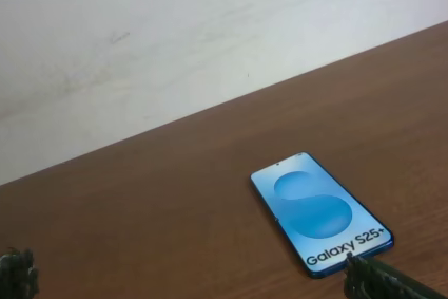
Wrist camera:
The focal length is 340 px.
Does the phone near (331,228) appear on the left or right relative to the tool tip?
Right, judging by the image.
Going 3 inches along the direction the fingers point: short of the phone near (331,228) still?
Yes.
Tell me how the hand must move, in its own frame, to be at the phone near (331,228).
The gripper should go 4.7 inches right, 4.8 inches down and 6.7 inches forward.
